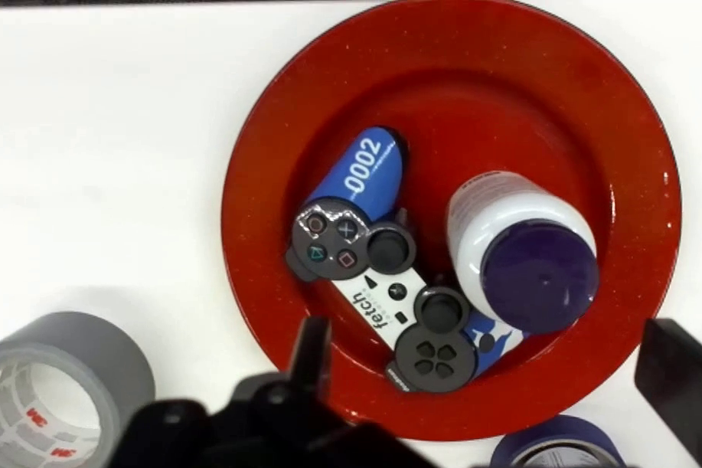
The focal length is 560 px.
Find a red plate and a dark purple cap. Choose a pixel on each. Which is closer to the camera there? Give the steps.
Red plate: pixel (503, 94), depth ≈ 31.4 cm
Dark purple cap: pixel (540, 276), depth ≈ 22.7 cm
Depths: 22.7 < 31.4
Answer: dark purple cap
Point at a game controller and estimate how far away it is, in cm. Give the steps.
Location: (354, 246)
Edge pixels: (326, 175), (461, 385)
Apparent span = √((461 - 326)² + (385 - 175)²) = 250 px
Actual span ≈ 13.8 cm
Distance from the camera = focal length × actual span / apparent span = 560 × 13.8 / 250 = 30.9 cm
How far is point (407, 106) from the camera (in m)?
0.319
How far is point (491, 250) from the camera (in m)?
0.232
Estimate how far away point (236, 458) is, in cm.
11.0
